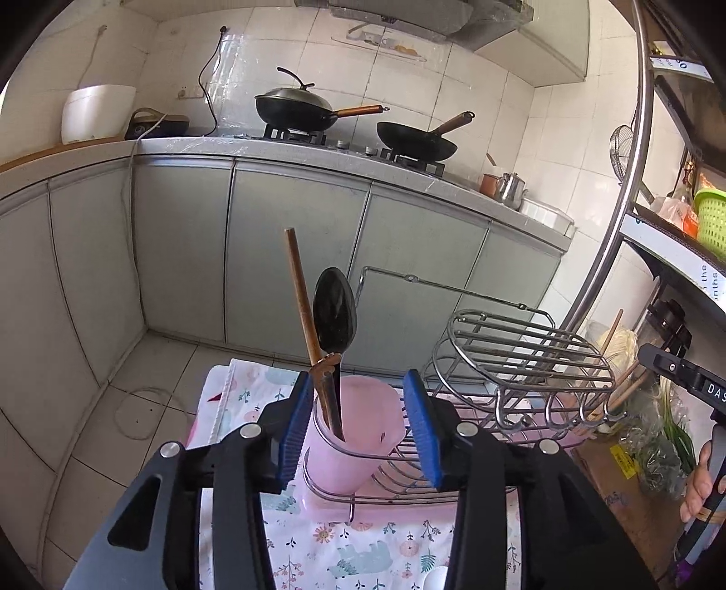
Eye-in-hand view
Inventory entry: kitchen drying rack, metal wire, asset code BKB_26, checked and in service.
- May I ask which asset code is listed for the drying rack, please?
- The asset code listed for the drying rack is BKB_26.
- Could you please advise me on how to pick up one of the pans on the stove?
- Hold the pan firmly by its long handle and keep it level, taking care in case it is hot.
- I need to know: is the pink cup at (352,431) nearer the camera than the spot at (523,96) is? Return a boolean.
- True
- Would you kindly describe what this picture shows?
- A gripper with blue-tipped fingers faces a metal rack and a pink utensil holder on a patterned cloth, in a kitchen with two pans on the stove along the back counter.
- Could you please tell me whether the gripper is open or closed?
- It is open.
